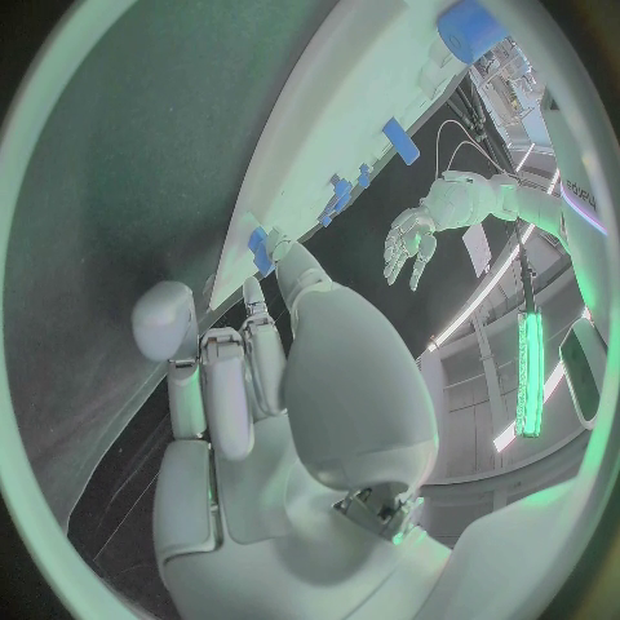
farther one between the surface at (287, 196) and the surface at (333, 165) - the surface at (333, 165)
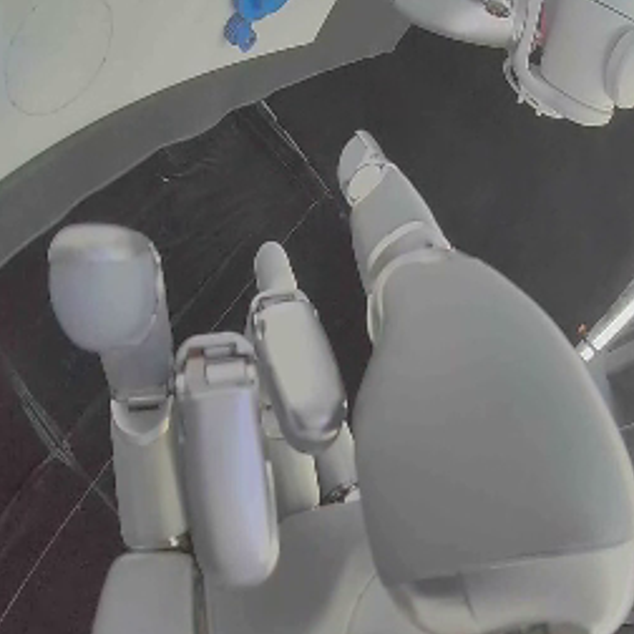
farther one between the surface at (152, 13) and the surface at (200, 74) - the surface at (200, 74)
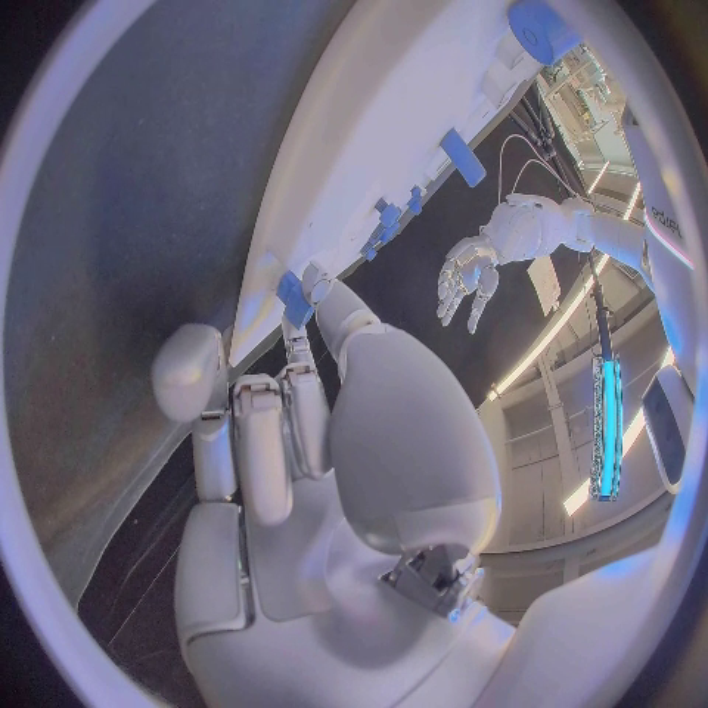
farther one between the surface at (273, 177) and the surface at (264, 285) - the surface at (264, 285)
